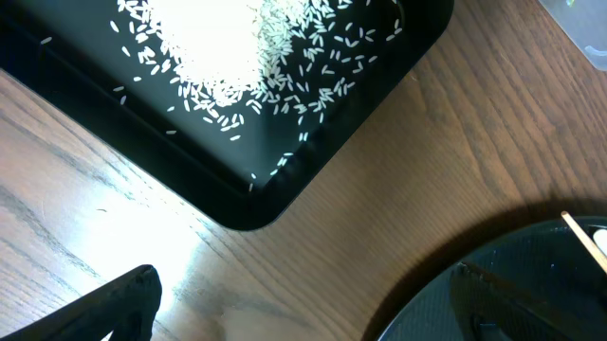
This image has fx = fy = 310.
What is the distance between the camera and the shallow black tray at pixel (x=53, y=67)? 172 mm.
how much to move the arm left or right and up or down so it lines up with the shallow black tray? Left 142 mm; up 49 mm.
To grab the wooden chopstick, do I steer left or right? Right.
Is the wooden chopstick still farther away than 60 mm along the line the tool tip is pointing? Yes.
